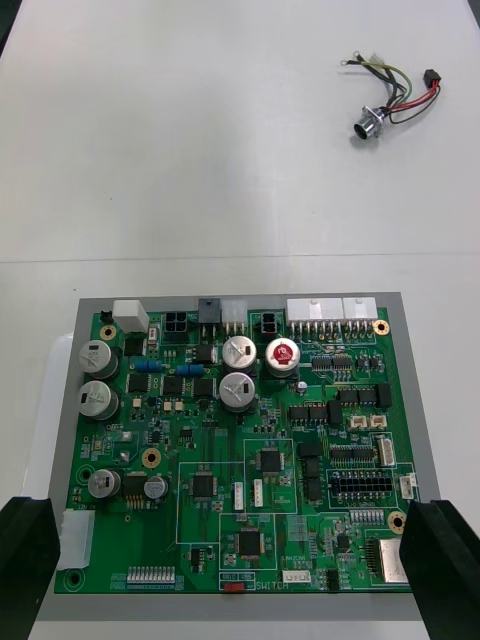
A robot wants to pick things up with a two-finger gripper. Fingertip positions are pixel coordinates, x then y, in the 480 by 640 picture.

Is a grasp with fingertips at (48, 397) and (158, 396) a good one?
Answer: Yes

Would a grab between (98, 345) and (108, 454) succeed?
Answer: No

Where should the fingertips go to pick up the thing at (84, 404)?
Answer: [[67, 403], [137, 403]]

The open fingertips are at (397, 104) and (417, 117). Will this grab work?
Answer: Yes

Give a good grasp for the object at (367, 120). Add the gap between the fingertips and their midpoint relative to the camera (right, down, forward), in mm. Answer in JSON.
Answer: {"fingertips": [[386, 101], [412, 125]], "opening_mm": 53, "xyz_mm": [212, -268, 502]}

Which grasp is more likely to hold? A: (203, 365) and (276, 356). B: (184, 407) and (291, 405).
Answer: B

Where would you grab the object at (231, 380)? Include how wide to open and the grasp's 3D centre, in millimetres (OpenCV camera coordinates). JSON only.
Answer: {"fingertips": [[227, 327], [256, 430]], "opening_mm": 59, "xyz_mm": [3, 30, 212]}

